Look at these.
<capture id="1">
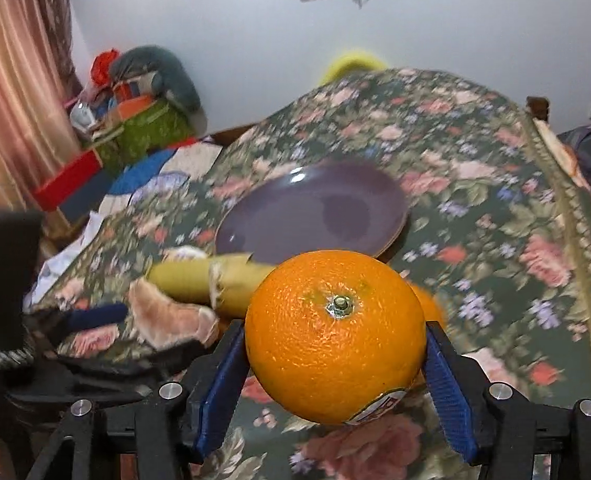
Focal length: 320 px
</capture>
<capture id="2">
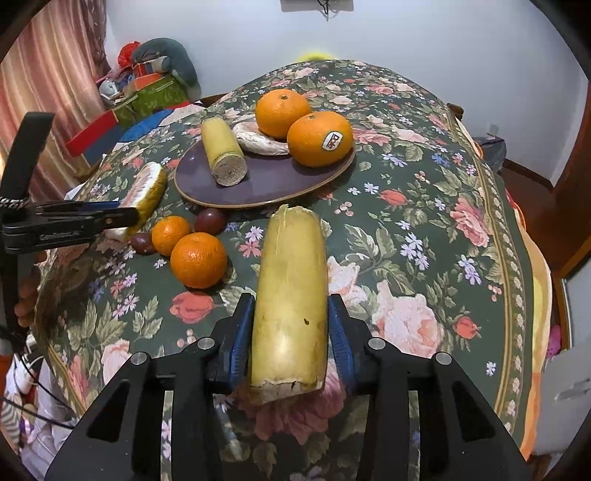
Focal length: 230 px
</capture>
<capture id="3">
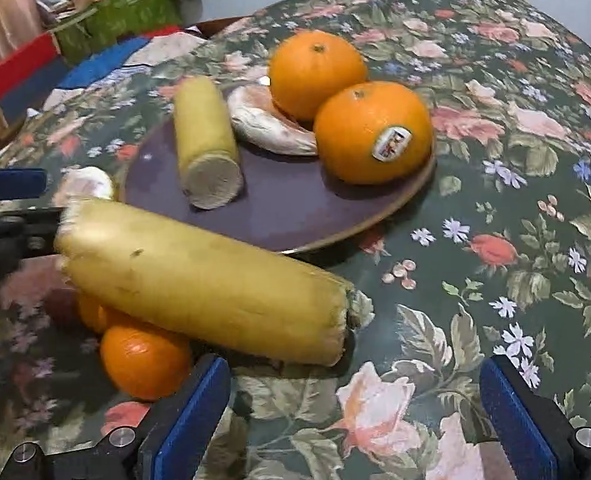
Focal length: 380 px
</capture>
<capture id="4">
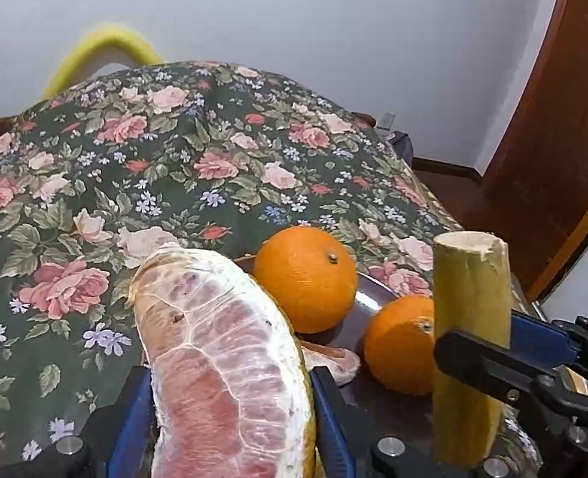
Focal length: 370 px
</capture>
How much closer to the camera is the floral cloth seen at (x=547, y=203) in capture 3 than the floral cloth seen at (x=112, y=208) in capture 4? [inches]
4.3
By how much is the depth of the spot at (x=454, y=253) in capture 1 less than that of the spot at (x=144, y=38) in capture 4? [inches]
33.4
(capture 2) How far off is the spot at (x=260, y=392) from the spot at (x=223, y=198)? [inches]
6.2
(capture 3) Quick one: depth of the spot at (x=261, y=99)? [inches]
10.3
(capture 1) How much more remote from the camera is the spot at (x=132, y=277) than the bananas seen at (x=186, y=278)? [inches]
3.3
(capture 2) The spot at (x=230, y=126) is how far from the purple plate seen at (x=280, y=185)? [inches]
7.0
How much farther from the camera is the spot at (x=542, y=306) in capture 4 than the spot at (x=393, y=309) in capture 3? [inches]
41.2
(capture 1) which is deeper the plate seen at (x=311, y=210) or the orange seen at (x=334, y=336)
plate
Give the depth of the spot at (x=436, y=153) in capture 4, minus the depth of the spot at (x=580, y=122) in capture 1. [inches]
37.5
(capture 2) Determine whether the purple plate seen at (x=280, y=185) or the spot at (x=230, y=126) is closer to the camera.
purple plate seen at (x=280, y=185)
